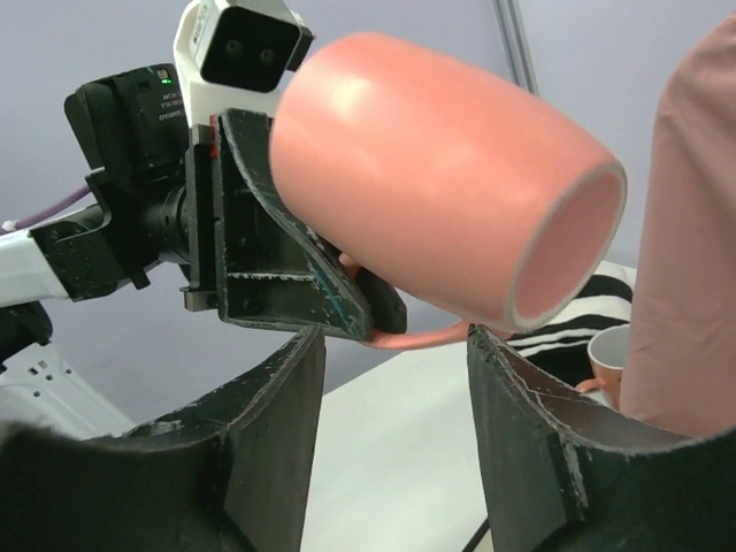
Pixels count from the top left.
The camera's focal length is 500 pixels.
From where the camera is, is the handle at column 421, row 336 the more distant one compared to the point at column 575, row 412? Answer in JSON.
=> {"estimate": true}
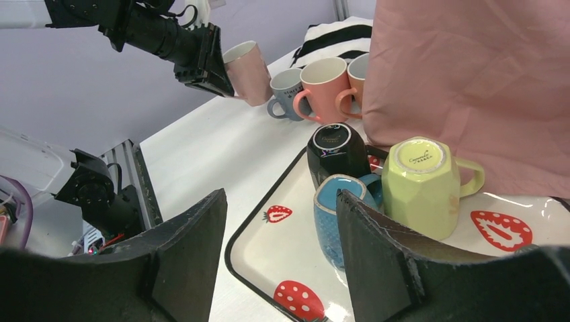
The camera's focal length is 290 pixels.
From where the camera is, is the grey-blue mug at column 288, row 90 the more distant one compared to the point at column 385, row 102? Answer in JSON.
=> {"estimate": true}
